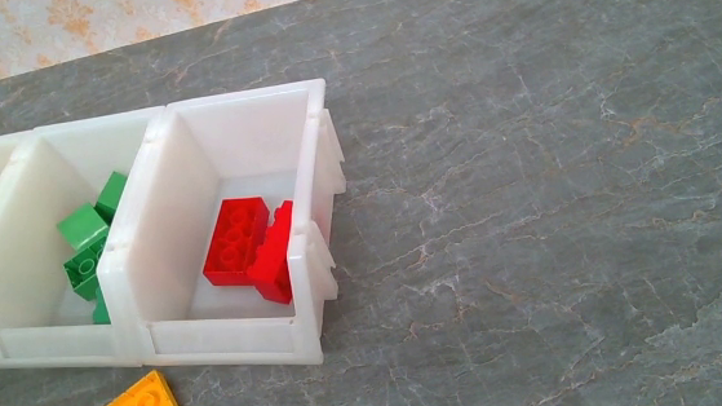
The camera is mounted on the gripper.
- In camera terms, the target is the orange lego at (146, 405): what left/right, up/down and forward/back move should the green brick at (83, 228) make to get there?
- 7.6 cm to the right, 12.0 cm down and 7.1 cm back.
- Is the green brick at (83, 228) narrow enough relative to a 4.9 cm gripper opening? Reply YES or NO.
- YES.
